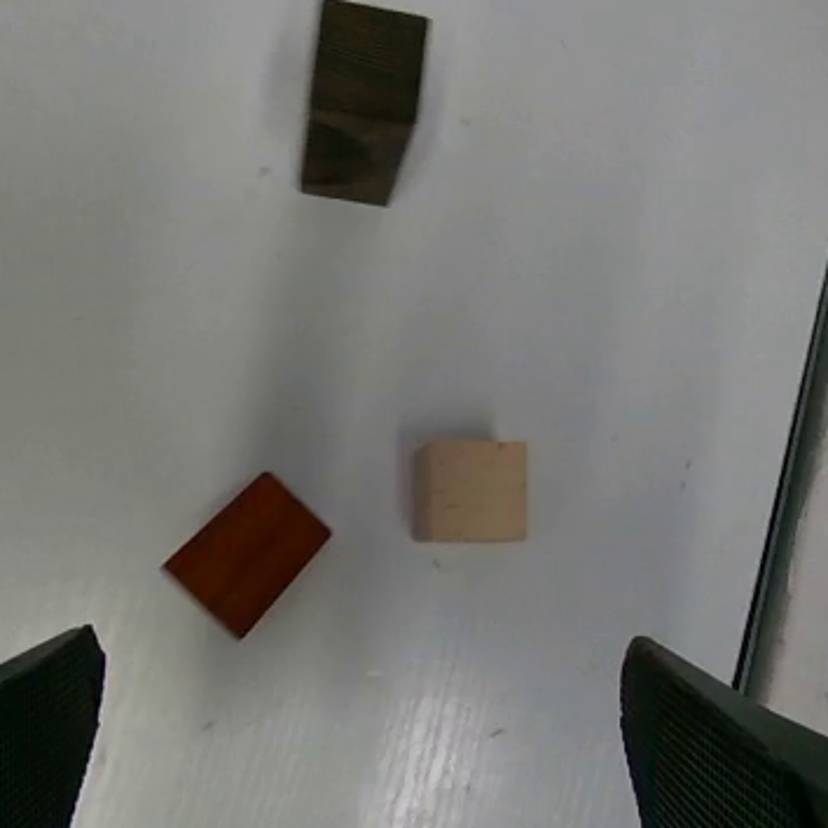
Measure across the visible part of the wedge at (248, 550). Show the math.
Real span ≈ 3.0 cm
Opposite edges: (215, 517), (286, 588)
Span in pixels = sqrt((286 - 215)^2 + (588 - 517)^2) = 100 px
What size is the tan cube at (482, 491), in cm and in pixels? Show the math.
Real span ≈ 3.5 cm
Opposite edges: (410, 491), (525, 491)
Span in pixels = 525 - 410 = 115 px
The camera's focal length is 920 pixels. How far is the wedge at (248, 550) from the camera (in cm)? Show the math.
Distance from the camera = focal length * real span / span in pixels = 920 * 3.0 / 100 = 27.6 cm
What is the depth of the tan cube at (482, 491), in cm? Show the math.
Distance from the camera = focal length * real span / span in pixels = 920 * 3.5 / 115 = 28.0 cm
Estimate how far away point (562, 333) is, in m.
0.306
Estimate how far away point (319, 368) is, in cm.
29.4
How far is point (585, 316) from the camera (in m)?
0.307
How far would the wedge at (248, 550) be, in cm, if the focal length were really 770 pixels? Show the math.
Distance from the camera = focal length * real span / span in pixels = 770 * 3.0 / 100 = 23.1 cm
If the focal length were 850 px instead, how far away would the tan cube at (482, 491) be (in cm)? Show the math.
Distance from the camera = focal length * real span / span in pixels = 850 * 3.5 / 115 = 25.9 cm
